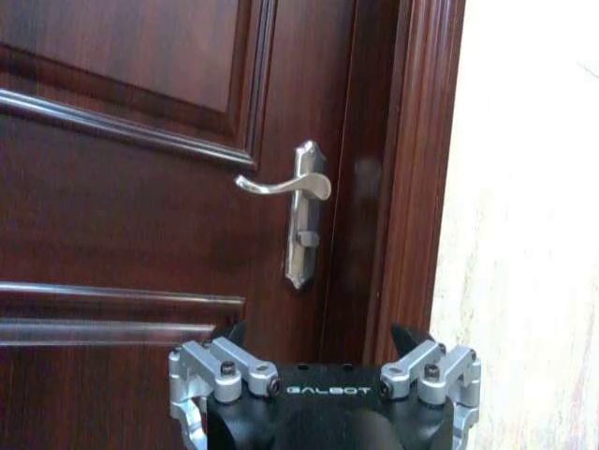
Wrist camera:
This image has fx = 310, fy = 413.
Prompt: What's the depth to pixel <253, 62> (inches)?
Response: It's about 14.2 in away.

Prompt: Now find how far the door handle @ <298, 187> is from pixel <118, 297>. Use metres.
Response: About 0.211 m.

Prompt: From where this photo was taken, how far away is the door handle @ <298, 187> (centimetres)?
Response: The depth is 34.7 cm.

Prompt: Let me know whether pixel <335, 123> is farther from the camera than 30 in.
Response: No.

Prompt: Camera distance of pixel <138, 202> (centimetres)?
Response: 32.1 cm.

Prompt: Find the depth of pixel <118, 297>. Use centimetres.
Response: Maybe 31.9 cm.

